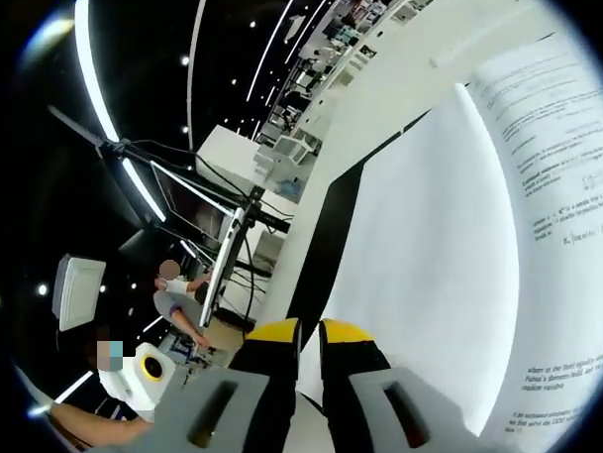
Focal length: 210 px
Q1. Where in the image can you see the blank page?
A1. (x=416, y=276)

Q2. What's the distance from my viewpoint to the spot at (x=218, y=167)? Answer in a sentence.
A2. From where the picture was taken, the spot at (x=218, y=167) is about 4.06m away.

